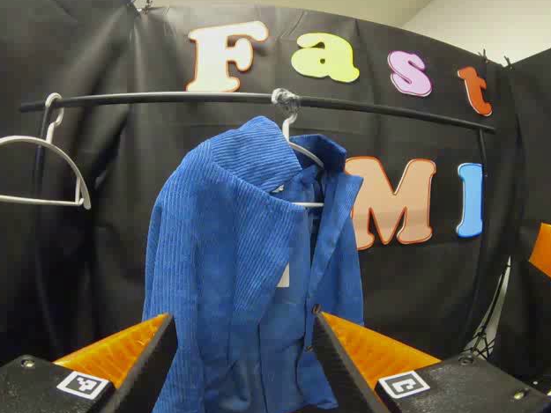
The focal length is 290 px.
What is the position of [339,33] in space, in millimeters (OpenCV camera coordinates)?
(270, -742, 867)

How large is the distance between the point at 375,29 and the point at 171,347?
127.8cm

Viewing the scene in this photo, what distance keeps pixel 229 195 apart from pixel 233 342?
0.642 ft

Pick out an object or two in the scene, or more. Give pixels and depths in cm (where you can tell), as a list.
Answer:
- black rail [176, 98]: 35.9 cm
- empty white hanger [22, 172]
- blue corduroy shirt [247, 281]: 27.0 cm

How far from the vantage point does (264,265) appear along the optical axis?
266 mm

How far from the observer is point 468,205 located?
0.80m

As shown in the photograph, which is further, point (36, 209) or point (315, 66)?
point (315, 66)

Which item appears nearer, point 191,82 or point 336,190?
point 336,190

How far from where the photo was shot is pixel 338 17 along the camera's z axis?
883mm

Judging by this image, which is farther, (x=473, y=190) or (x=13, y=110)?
(x=473, y=190)

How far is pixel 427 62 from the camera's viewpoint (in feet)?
2.95

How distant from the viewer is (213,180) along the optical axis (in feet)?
0.85

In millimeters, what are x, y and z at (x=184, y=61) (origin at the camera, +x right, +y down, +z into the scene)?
(-295, -554, 793)

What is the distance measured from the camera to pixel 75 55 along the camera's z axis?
0.47m

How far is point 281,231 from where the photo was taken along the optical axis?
268 mm

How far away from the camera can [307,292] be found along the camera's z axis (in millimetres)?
465

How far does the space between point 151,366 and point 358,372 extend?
0.281ft

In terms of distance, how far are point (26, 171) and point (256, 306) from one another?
0.48 metres
